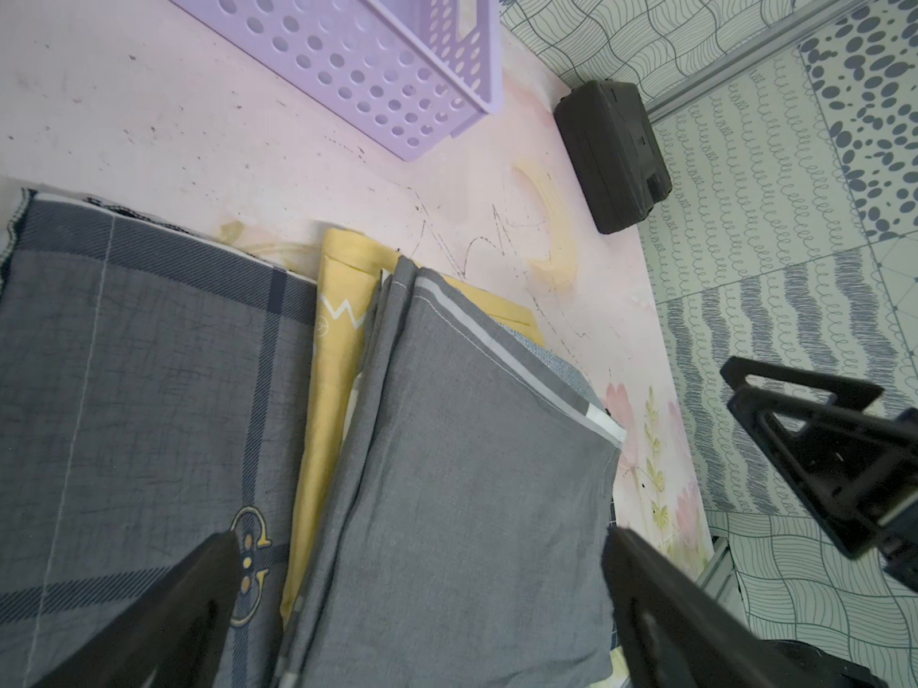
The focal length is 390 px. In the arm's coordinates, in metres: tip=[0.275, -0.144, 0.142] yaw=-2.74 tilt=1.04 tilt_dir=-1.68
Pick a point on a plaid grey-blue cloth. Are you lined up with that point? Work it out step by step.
Plaid grey-blue cloth: at (117, 388)
Spot straight below the gripper: (266, 530)
Offset right in the picture ≈ -0.066 m
Offset up in the picture ≈ 0.049 m
Picture right, in the arm's axes = (cos(yaw), sin(yaw)) = (cos(-2.74), sin(-2.74)) = (-0.920, -0.391)
Picture up, in the arm's axes = (-sin(yaw), cos(yaw)) = (0.391, -0.920)
Move = offset right · picture right + offset up · picture up = -0.066 · (-0.920, -0.391) + 0.049 · (0.391, -0.920) = (0.080, -0.019) m
New position = tip + move = (0.275, -0.144) + (0.080, -0.019) = (0.355, -0.163) m
Distance to move = √(0.080² + (-0.019)²) = 0.082 m
Lined up (within 0.02 m)? 0.082 ≥ 0.02, so no
